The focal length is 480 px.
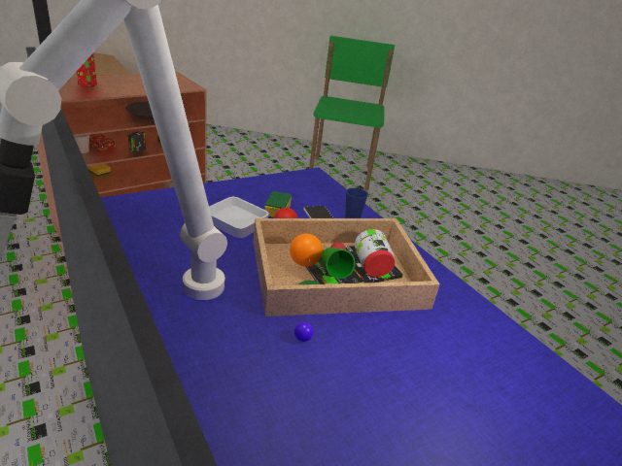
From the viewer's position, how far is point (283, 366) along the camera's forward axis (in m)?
0.945

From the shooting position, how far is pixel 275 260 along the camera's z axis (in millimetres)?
1241

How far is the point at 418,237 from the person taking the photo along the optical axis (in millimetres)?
2723

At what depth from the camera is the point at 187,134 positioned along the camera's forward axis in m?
0.874

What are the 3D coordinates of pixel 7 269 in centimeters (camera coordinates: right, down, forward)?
(-132.1, 15.9, 209.0)

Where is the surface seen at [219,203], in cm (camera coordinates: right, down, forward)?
(-26.9, -8.7, 140.9)

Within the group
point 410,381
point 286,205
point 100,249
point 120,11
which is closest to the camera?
point 100,249

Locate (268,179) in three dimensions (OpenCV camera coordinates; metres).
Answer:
(-0.145, -0.185, 1.652)

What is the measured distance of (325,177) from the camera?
171.7cm

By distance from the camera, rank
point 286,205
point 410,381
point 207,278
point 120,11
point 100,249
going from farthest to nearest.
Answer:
point 286,205
point 207,278
point 410,381
point 120,11
point 100,249

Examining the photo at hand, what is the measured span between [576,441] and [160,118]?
942 mm

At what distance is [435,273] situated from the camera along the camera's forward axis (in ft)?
4.200

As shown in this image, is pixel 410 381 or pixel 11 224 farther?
pixel 410 381

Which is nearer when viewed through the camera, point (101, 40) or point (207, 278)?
point (101, 40)

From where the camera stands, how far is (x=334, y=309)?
3.574ft

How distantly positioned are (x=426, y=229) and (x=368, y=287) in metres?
1.824

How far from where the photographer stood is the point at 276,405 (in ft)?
2.840

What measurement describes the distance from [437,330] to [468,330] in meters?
0.075

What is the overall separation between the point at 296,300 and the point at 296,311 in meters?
0.031

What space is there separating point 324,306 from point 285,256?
0.757 ft

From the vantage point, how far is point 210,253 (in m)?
1.028

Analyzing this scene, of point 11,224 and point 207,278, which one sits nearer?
point 11,224

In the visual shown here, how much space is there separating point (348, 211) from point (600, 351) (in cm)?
142.1
